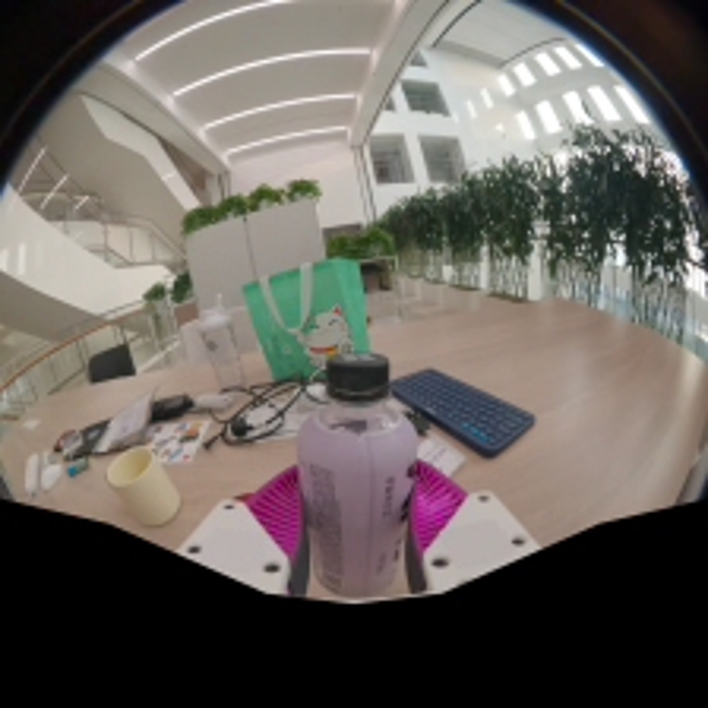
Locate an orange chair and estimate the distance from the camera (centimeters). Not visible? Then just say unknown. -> unknown
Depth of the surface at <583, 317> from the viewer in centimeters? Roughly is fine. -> 78 centimeters
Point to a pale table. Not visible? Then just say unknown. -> <554, 365>
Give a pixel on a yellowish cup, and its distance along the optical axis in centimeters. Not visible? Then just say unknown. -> <143, 485>, 24 centimeters
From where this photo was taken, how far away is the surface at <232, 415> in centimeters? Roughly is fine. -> 54 centimeters
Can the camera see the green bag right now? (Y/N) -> Y
